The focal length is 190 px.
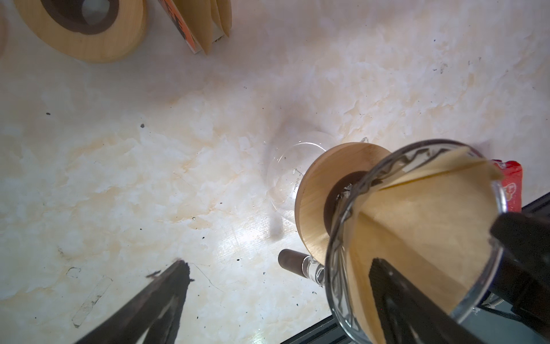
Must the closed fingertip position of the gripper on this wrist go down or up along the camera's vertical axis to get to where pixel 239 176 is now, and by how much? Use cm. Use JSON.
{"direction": "up", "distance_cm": 3.6}

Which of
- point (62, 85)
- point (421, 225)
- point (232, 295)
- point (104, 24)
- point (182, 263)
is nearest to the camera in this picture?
point (182, 263)

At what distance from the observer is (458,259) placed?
0.115 m

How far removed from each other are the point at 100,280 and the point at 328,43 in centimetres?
39.7

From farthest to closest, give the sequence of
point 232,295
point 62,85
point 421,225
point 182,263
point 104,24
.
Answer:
point 232,295, point 62,85, point 104,24, point 421,225, point 182,263

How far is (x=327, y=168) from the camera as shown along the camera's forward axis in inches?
5.65

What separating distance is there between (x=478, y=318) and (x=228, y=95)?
0.617m

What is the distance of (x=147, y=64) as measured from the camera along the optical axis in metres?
0.212

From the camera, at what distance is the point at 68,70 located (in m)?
0.198

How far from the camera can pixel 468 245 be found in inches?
4.37

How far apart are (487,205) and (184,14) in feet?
0.828

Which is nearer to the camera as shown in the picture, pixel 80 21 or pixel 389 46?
pixel 80 21

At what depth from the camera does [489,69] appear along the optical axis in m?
0.317

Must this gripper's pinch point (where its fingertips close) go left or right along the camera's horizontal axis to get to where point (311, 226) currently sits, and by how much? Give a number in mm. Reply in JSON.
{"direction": "right", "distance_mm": 26}

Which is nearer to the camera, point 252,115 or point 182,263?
point 182,263

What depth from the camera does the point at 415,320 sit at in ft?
0.218

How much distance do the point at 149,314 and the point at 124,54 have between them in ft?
0.719

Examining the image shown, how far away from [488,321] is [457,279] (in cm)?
49.6

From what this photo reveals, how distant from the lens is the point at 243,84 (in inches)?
9.32

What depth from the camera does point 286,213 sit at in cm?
27.3

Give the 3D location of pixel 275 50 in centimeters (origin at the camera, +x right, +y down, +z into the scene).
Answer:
(-0.3, -13.2, 23.9)

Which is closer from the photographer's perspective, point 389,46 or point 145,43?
point 145,43

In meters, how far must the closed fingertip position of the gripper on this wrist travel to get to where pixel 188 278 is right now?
0.046

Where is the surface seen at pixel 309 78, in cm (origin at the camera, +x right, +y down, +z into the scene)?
(4.2, -10.5, 25.3)

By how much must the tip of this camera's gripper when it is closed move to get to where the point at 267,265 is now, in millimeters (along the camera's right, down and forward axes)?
(-14, 86, 183)

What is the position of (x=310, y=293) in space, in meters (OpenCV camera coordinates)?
(0.051, 0.189, 0.300)

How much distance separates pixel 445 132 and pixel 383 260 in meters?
0.329
